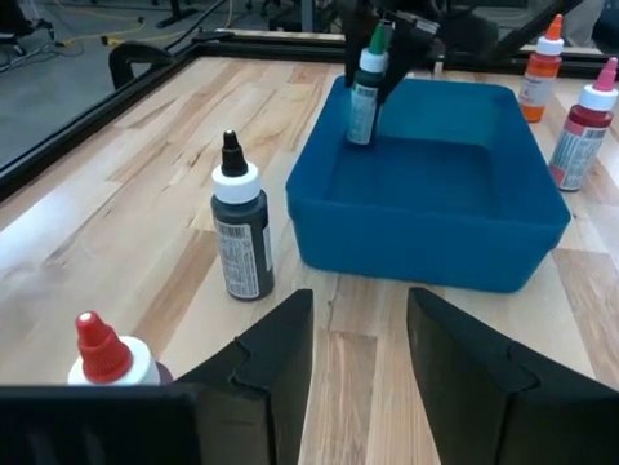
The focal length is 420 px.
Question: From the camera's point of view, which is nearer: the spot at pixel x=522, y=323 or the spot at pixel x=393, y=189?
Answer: It looks like the spot at pixel x=522, y=323 is nearer.

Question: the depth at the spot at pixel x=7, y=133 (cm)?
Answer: Its depth is about 240.0 cm.

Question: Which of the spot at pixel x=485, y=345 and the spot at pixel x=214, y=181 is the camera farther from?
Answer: The spot at pixel x=214, y=181 sits farther back.

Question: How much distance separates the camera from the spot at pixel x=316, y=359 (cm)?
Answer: Looks like 25.8 cm.

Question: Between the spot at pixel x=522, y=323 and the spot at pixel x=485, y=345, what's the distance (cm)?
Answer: Roughly 23.6 cm.

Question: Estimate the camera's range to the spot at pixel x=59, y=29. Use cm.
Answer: 375.7 cm, roughly.

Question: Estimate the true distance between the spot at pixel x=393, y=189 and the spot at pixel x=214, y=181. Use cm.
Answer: About 21.4 cm, straight-line.

